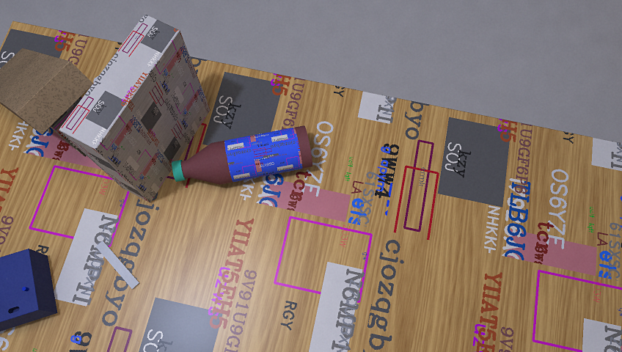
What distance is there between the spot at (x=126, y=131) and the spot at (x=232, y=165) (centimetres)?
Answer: Roughly 16.6 cm.
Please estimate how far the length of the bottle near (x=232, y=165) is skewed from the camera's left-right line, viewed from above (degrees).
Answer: Roughly 12°.
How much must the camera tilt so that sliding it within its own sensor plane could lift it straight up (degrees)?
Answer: Roughly 71°.
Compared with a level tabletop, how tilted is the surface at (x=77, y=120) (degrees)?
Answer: Roughly 0°.
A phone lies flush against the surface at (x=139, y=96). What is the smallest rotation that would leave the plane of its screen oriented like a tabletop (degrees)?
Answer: Roughly 90°.
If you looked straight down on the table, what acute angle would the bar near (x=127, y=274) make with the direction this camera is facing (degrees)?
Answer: Roughly 46°.
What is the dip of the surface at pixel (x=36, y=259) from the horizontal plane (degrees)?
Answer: Roughly 90°.
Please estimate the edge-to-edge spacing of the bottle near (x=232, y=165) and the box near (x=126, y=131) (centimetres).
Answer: Roughly 0.8 cm.
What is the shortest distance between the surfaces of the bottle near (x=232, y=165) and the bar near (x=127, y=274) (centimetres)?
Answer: Roughly 13.4 cm.
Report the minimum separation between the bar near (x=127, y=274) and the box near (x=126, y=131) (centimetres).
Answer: Roughly 7.9 cm.
